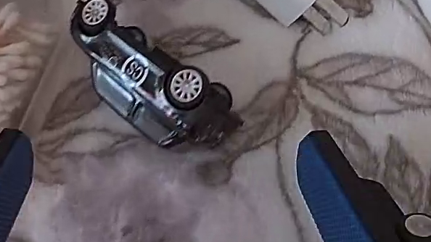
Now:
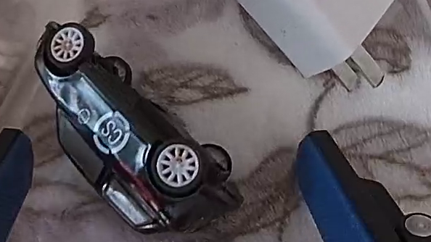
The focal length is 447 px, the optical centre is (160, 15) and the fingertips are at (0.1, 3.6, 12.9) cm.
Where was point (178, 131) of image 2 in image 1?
[185, 65]
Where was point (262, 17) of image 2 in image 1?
out of view
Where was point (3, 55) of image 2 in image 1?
[42, 34]
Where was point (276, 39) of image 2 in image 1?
out of view
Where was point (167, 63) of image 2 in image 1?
[174, 28]
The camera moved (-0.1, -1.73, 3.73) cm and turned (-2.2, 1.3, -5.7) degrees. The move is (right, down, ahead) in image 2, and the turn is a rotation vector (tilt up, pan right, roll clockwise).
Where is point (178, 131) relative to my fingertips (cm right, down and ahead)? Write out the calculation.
In image 1: (185, 65)
Lens distortion: small
Without the rotation = (185, 65) rotated by (2.2, -1.3, 5.7) degrees = (171, 49)
Shift in y = 49 - 131 = -82 px
Pixels from centre = 49 - 15 = 34 px
Depth = (focal length * move down - pixels from centre * move ahead) / shift = (447 * (-1.73) - 34 * 3.73) / (-82) = (-773.31 - 126.82) / (-82) = -900.13 / (-82) = 11.0 cm
Right of the camera = (x - centre x) * depth / focal length = (178 - 160) * 11.0 / 447 = 0.4 cm
Down from the camera = (y - centre y) * depth / focal length = (131 - 15) * 11.0 / 447 = 2.9 cm
From the fingertips = (right, down, depth) - fingertips = (0.4, 2.9, 11.0) - (0.1, 3.6, 12.9) = (0.3, -0.7, -1.9) cm
Would the fingertips close on that exact spot? maybe
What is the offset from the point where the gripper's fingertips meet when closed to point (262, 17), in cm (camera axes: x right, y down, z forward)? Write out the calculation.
In image 1: out of view, so can't triangulate
Depth by eye ≈ 13.7 cm
Right of the camera = (x - centre x) * depth / focal length = (262 - 160) * 13.7 / 447 = 3.1 cm
Down from the camera = (y - centre y) * depth / focal length = (17 - 15) * 13.7 / 447 = 0.1 cm
From the fingertips = (right, down, depth) - fingertips = (3.1, 0.1, 13.7) - (0.1, 3.6, 12.9) = (3.0, -3.5, 0.8) cm
Would the fingertips close on that exact spot? no
